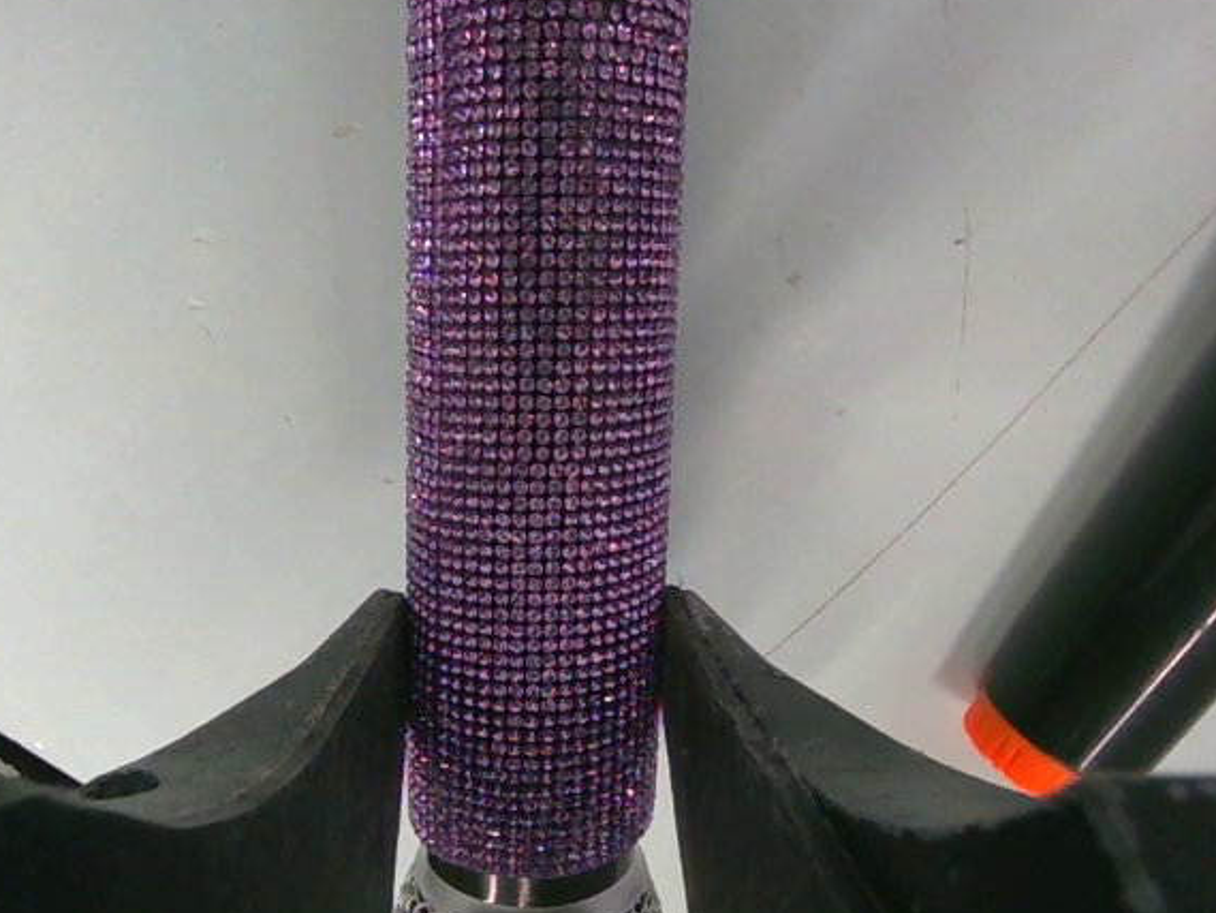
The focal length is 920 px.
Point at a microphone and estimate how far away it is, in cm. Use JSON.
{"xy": [543, 60], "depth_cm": 11.0}
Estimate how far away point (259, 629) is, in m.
0.201
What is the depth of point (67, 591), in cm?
19.8
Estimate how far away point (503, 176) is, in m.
0.113
